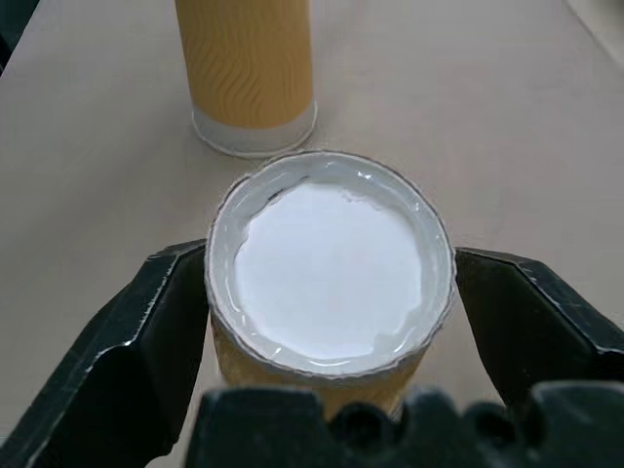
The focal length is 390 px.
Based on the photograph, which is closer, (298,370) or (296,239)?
(298,370)

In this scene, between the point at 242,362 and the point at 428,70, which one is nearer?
the point at 242,362

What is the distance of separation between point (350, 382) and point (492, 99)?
225 millimetres

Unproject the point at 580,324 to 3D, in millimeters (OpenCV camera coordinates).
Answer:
(43, 15, 60)

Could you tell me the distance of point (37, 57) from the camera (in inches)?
9.23

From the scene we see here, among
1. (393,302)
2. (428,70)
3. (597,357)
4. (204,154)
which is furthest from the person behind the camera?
(428,70)

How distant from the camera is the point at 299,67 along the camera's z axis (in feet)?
0.578

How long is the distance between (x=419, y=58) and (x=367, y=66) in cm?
3.8

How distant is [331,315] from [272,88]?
0.413 feet

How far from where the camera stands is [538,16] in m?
0.291

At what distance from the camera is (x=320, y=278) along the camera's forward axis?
0.266 feet

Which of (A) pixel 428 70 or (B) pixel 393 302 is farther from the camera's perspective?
(A) pixel 428 70

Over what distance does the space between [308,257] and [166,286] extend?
0.030 meters

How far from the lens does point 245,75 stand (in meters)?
0.162

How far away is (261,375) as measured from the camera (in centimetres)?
6.9

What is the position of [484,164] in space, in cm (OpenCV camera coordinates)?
(9.3, -3.6, 20.3)

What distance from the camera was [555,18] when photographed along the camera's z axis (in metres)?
0.290

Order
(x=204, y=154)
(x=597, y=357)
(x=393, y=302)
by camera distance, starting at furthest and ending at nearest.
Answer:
(x=204, y=154), (x=393, y=302), (x=597, y=357)

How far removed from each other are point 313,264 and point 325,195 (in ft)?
0.061

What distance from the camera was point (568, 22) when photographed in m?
0.287

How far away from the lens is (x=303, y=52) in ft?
0.573

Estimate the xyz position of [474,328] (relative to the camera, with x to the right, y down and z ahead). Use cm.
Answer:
(4.0, 2.3, 9.3)

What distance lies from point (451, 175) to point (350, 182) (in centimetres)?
12.4
